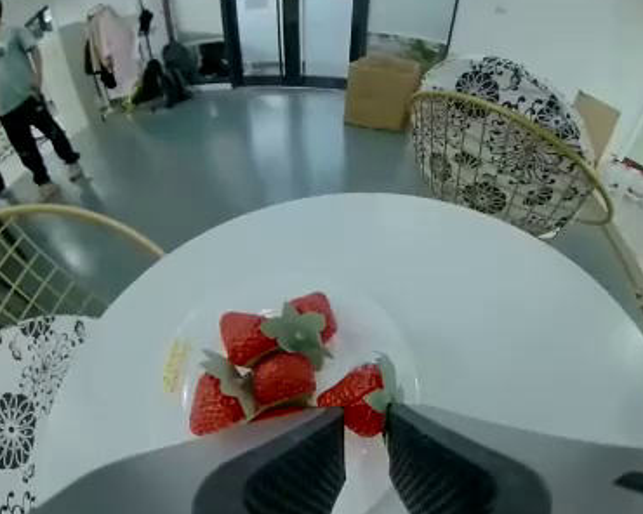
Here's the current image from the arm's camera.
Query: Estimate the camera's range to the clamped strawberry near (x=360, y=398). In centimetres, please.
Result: About 10.7 centimetres.
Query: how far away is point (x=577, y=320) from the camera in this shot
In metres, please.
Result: Estimated at 0.152 metres.
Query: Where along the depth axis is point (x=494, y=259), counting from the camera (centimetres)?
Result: Maybe 20.2 centimetres.
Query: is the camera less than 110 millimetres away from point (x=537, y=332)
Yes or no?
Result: no
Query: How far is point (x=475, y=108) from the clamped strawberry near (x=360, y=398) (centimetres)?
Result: roughly 46.1 centimetres
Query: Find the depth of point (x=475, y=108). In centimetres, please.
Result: Point (x=475, y=108) sits about 35.8 centimetres away.
